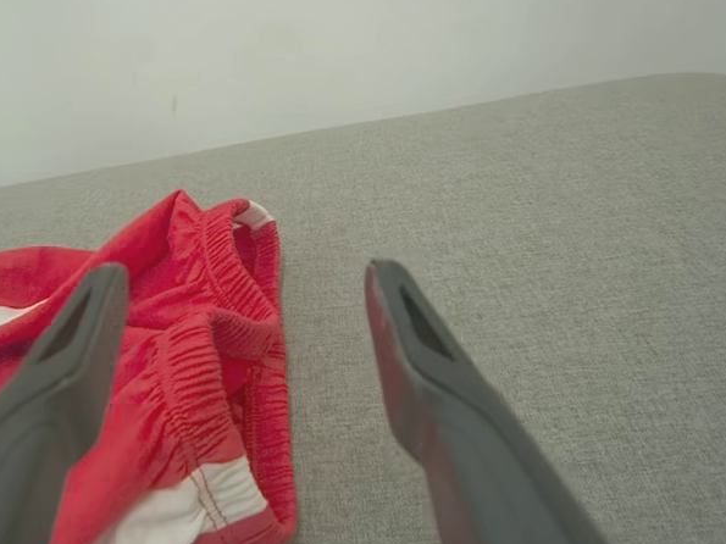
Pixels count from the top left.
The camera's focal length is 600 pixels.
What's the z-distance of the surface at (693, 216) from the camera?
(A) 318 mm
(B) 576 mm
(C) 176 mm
(A)
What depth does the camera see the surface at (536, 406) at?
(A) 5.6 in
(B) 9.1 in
(B)
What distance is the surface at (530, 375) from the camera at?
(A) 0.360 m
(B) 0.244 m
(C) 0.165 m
(B)
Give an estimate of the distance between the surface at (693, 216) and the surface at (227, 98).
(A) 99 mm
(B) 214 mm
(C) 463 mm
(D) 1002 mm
(C)
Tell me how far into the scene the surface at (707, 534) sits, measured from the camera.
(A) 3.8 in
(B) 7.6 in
(B)
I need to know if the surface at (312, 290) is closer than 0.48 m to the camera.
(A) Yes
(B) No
(A)
